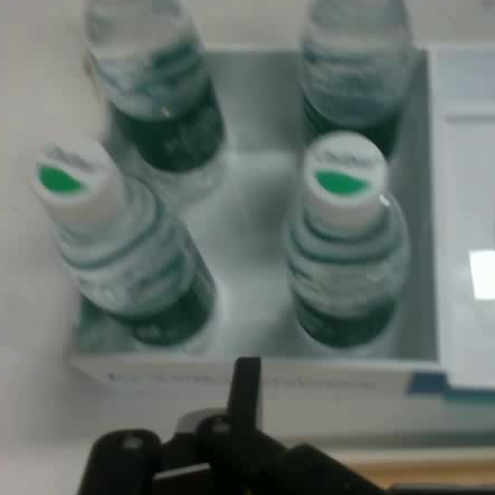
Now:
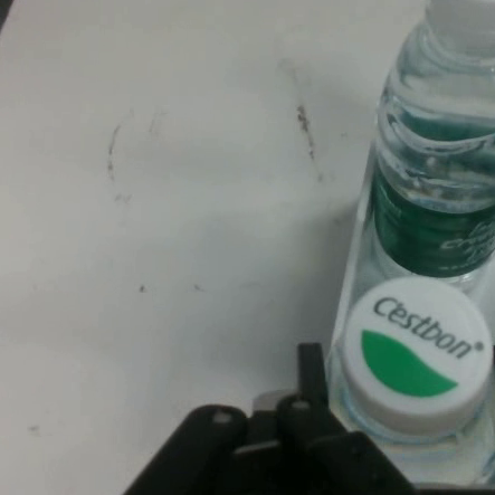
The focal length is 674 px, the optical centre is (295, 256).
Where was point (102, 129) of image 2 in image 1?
out of view
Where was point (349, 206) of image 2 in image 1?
hidden
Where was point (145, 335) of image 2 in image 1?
out of view
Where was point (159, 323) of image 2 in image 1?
out of view
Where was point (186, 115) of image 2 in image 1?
out of view
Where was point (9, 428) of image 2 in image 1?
out of view
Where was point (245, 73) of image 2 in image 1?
[40, 40]
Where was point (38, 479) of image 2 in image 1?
out of view
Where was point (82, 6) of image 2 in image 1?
out of view
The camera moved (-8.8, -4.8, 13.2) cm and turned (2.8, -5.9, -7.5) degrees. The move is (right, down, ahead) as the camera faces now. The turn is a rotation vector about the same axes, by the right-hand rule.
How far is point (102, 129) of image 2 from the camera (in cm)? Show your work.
Same point in image 1: out of view, so can't triangulate
Depth by eye ≈ 40.9 cm
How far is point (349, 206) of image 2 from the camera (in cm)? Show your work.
Same point in image 1: hidden, so can't triangulate
Depth by eye ≈ 37.1 cm
